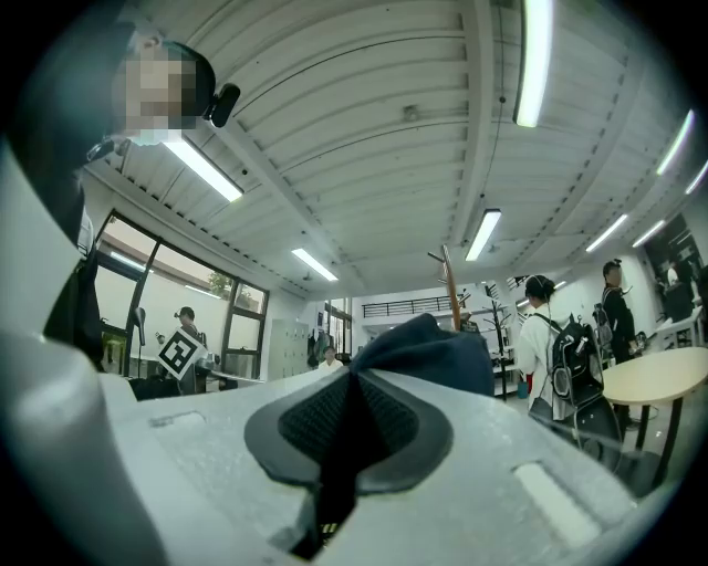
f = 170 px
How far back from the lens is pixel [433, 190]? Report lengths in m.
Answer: 1.717 metres or so.
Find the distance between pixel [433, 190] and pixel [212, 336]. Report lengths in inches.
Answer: Straight line: 164.7 inches.
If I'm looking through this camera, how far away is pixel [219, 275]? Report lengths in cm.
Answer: About 271.1 centimetres from the camera.
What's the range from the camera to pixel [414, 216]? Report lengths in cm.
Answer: Roughly 212.6 centimetres from the viewpoint.
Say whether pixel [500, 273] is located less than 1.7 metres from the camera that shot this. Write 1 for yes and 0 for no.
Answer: 0
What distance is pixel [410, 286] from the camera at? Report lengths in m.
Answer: 4.150 metres, roughly.
